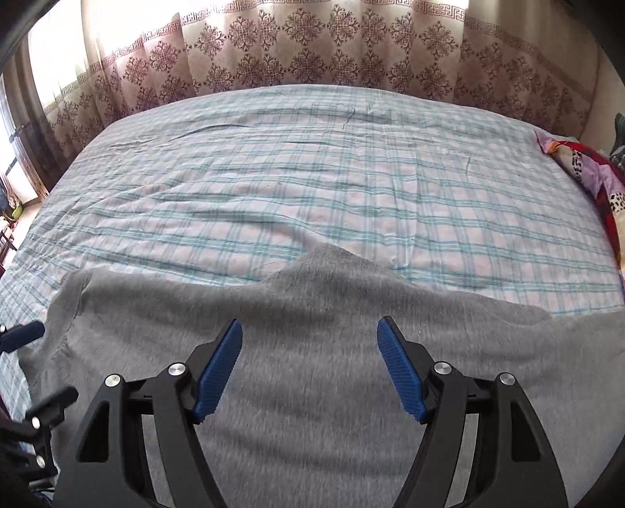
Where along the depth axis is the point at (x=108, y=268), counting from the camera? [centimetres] Around 21.1 centimetres.
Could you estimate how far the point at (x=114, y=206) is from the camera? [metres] Around 0.273 metres.
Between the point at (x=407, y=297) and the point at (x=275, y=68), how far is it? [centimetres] Around 75.2 centimetres.
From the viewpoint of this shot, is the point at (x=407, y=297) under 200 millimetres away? Yes.
